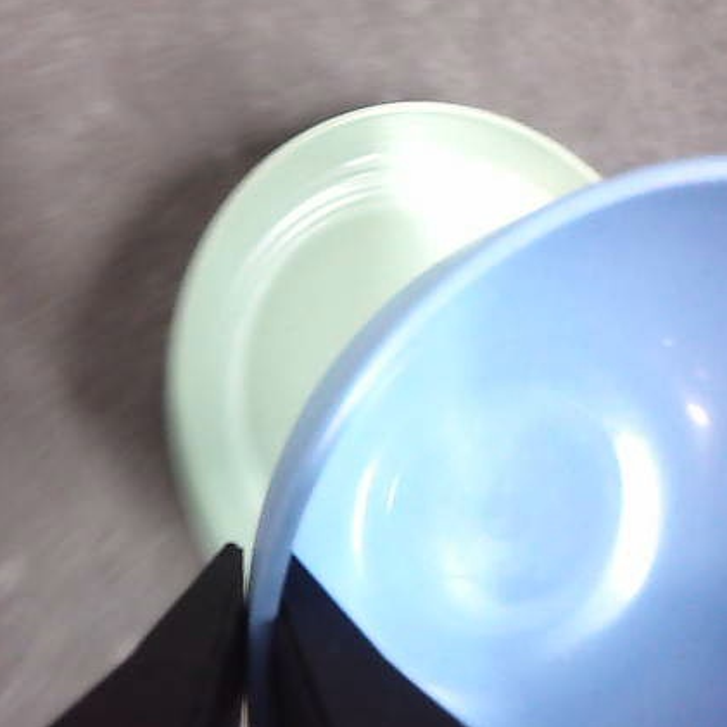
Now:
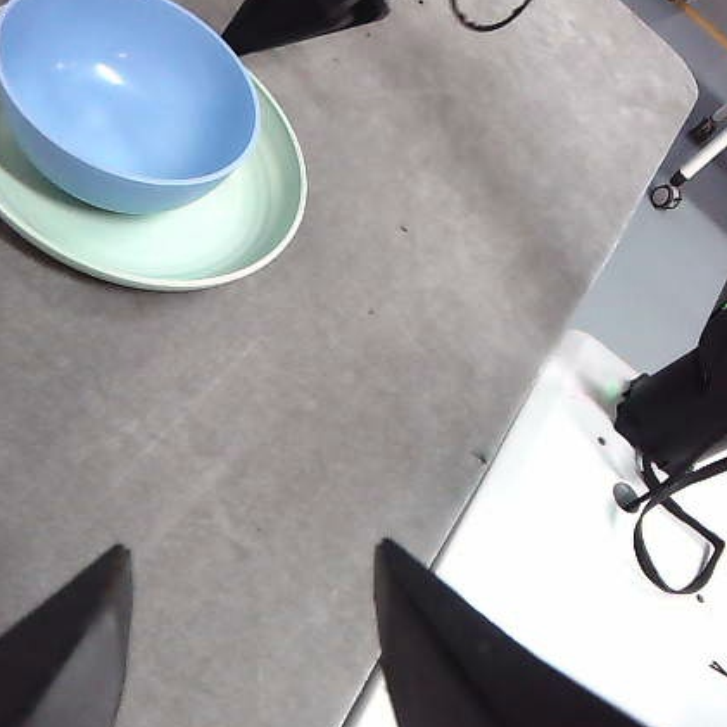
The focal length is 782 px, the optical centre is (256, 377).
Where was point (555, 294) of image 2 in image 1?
out of view
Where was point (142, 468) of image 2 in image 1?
out of view
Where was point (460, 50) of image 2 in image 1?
out of view
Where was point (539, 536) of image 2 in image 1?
out of view
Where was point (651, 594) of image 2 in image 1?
out of view
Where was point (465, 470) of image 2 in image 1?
out of view
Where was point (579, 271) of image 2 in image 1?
out of view
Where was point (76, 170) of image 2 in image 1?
hidden
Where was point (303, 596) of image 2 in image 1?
out of view
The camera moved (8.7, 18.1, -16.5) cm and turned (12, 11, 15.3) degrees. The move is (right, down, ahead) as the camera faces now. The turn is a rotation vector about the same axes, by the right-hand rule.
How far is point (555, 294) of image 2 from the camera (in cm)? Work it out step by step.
In image 1: out of view, so can't triangulate
Depth by eye ≈ 55.1 cm
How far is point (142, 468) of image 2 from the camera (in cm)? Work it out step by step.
In image 1: out of view, so can't triangulate
Depth by eye ≈ 36.3 cm
